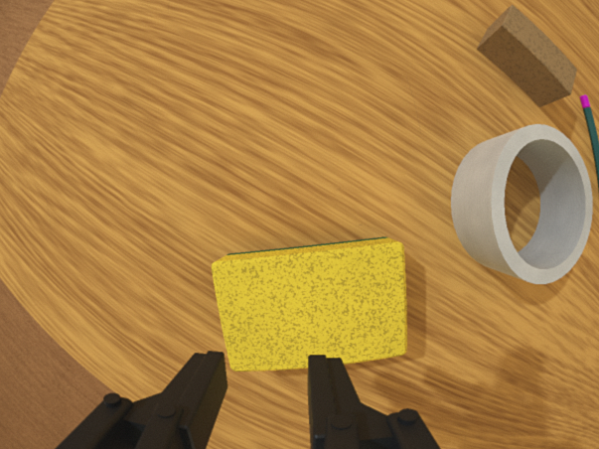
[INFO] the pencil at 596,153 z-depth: 6.4 inches.
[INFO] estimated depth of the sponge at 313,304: 6.0 inches.
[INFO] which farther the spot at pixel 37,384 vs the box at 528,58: The spot at pixel 37,384.
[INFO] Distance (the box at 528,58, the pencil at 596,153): 4.7 inches.
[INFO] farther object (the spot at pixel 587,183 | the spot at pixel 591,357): The spot at pixel 591,357.
